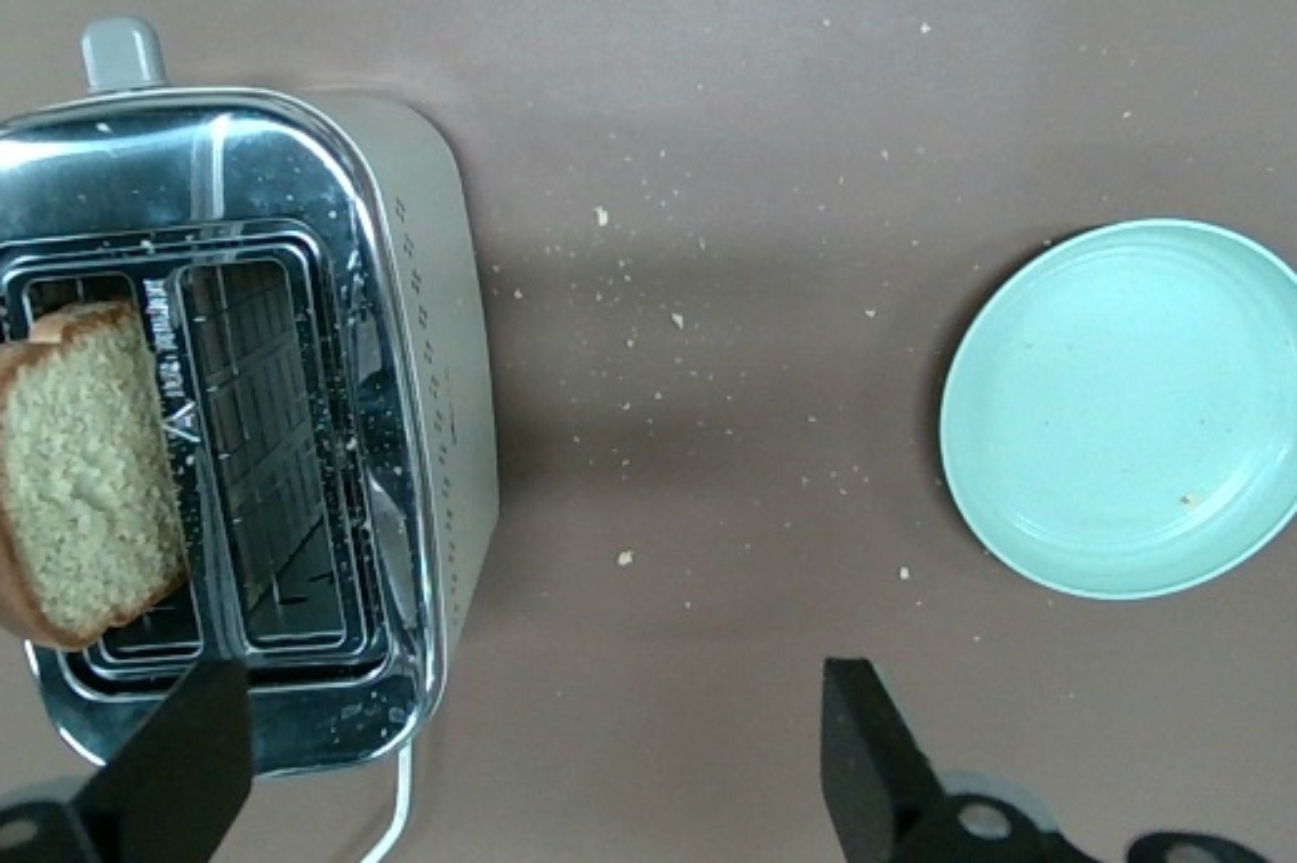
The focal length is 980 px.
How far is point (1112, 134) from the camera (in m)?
0.479
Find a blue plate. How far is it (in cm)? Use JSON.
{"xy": [1140, 415], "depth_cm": 50.3}
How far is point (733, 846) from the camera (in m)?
0.565
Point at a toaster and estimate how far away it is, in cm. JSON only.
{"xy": [282, 237], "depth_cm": 31.2}
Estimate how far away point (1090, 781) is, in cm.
55.3
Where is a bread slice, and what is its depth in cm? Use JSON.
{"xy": [66, 508], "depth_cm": 30.5}
